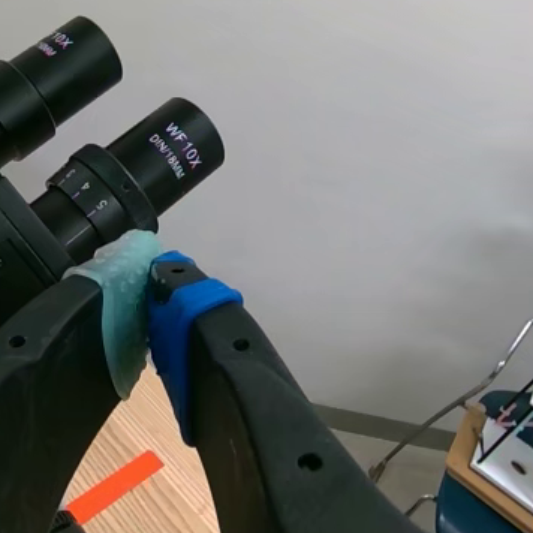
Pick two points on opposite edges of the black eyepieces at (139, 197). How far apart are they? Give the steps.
Actual size ≈ 2.9 cm
Endpoints: (110, 144), (155, 226)
Size in the image = sqrt((155 - 110)^2 + (226 - 144)^2) = 94 px
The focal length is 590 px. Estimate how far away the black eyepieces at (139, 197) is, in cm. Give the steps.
Depth = focal length * actual size / size in the image = 590 * 2.9 / 94 = 18.2 cm
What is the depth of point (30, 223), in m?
0.158
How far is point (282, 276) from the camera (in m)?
1.289
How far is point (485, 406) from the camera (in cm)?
112.0
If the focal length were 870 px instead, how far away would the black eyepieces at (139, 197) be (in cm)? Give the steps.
Depth = focal length * actual size / size in the image = 870 * 2.9 / 94 = 26.8 cm
